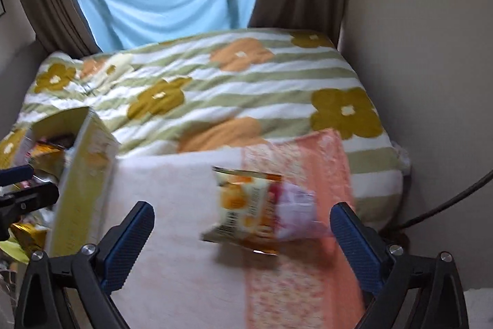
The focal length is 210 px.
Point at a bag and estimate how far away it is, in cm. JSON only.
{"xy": [245, 213], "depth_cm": 26.7}
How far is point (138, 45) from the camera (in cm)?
131.7
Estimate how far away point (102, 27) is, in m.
1.137
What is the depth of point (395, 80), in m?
0.659
